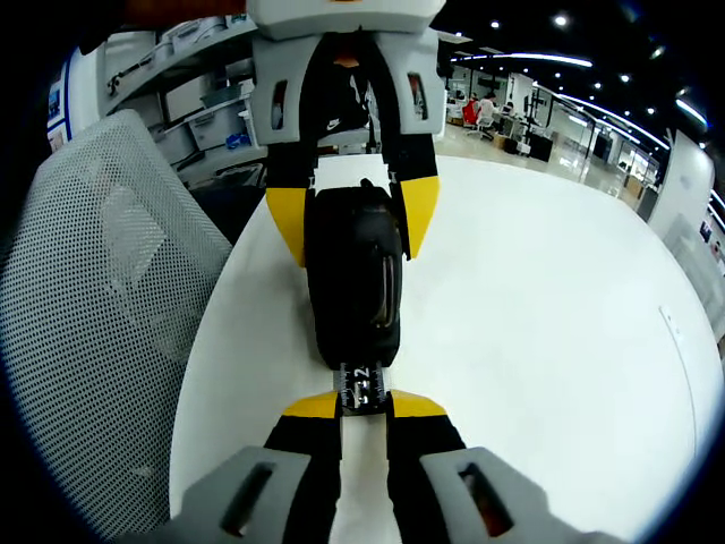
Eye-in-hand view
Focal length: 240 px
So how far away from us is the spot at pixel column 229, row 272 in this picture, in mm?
In camera coordinates, the spot at pixel column 229, row 272 has a depth of 200 mm.
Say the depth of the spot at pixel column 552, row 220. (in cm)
In camera coordinates, the spot at pixel column 552, row 220 has a depth of 27.2 cm.
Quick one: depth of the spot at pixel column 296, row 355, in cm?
Along the camera's viewing axis, the spot at pixel column 296, row 355 is 14.5 cm out.
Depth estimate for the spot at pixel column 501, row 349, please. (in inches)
Along the camera's viewing axis, the spot at pixel column 501, row 349 is 5.6 in out.
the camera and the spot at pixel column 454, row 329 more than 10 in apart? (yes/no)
no
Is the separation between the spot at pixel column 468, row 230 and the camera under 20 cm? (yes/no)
no
